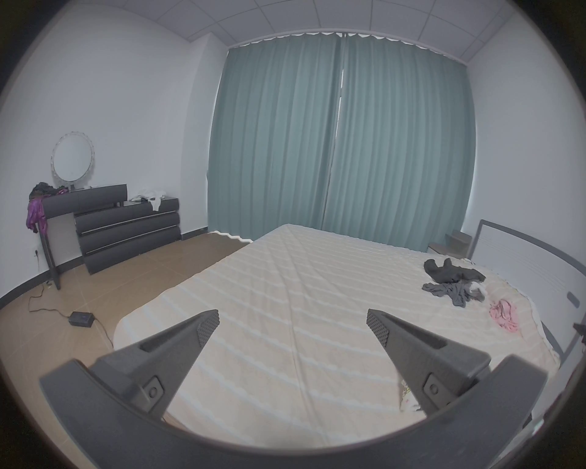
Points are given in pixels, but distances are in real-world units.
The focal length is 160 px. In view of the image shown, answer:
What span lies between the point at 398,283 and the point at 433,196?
4.298 ft

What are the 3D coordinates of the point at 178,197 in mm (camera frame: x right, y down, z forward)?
(-1438, -467, 1694)

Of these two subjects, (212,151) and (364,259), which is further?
(212,151)

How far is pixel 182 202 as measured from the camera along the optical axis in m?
1.757

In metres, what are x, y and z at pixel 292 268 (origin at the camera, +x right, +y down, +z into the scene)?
(0.000, 0.161, 0.751)

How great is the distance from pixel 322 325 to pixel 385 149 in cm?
168.5

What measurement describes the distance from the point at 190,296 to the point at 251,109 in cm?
207.2

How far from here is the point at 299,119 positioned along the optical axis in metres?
1.498

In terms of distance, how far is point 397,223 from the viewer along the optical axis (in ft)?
4.970

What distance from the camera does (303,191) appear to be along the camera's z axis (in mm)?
1721

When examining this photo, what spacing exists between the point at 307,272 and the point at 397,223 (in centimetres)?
134.2

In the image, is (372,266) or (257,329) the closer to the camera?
(257,329)

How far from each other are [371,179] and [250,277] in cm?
149.7

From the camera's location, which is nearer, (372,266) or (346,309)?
(346,309)

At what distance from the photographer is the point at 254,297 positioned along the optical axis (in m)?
0.527

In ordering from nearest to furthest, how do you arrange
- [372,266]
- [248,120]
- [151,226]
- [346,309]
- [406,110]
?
[346,309] → [372,266] → [406,110] → [151,226] → [248,120]

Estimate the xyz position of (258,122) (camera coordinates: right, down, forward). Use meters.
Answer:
(-0.406, -1.334, 1.623)

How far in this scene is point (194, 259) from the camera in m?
1.564

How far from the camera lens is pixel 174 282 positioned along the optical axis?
1.155m

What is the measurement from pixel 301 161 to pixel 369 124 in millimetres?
827

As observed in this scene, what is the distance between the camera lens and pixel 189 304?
430 millimetres

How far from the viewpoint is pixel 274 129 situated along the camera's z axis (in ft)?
5.272

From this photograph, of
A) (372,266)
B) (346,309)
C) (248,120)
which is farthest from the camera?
(248,120)
